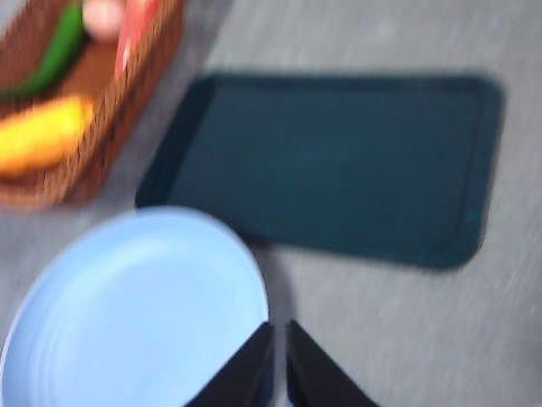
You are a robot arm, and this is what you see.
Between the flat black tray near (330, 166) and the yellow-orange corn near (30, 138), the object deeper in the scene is the yellow-orange corn.
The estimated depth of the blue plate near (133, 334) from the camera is 14.3 inches.
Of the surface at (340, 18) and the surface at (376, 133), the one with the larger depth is the surface at (340, 18).
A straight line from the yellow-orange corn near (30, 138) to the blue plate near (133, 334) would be 7.8 inches long.
